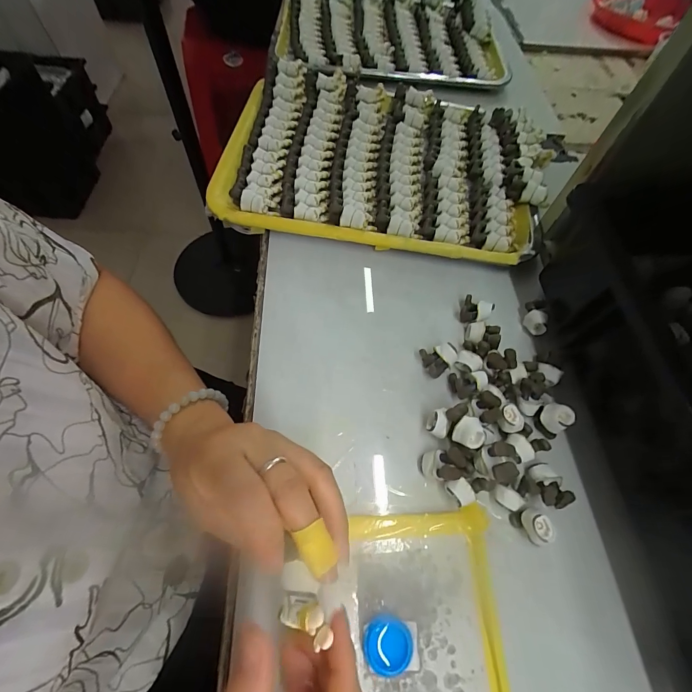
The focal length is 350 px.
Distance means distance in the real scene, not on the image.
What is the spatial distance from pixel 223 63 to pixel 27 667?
1591 mm

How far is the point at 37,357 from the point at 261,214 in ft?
0.757

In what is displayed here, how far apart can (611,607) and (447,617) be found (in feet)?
0.373

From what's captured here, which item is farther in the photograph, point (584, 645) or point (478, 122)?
point (478, 122)

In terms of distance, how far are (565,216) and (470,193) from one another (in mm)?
105

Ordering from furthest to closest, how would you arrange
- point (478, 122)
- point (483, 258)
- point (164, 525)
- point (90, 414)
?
point (478, 122) > point (483, 258) > point (164, 525) > point (90, 414)

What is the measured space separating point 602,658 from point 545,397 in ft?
0.553

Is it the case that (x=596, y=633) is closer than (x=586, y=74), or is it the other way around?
(x=596, y=633)

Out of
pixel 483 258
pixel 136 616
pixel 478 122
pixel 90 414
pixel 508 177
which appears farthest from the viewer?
pixel 478 122

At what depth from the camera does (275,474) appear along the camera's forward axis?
175mm

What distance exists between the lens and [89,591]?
0.184 meters

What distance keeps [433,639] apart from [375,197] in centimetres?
38.5

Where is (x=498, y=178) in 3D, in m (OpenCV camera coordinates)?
(0.171, -0.189, 0.394)

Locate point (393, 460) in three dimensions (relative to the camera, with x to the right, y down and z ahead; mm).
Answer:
(36, 89, 270)

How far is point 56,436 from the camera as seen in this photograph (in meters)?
0.186

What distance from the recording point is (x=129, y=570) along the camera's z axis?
0.823 feet

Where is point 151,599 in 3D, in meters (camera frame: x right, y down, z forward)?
(-0.137, 0.179, 0.246)

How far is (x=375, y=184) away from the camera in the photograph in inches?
15.50

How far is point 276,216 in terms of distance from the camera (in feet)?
1.175

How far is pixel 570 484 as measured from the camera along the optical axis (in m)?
0.259

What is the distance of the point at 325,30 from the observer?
593mm

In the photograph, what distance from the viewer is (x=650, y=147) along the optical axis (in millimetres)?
275

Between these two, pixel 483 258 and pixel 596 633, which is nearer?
pixel 596 633
